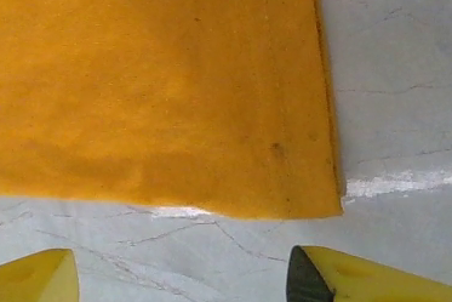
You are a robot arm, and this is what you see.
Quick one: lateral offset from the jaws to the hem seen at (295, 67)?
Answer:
3 cm right
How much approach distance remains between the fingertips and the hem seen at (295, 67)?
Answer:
6 cm
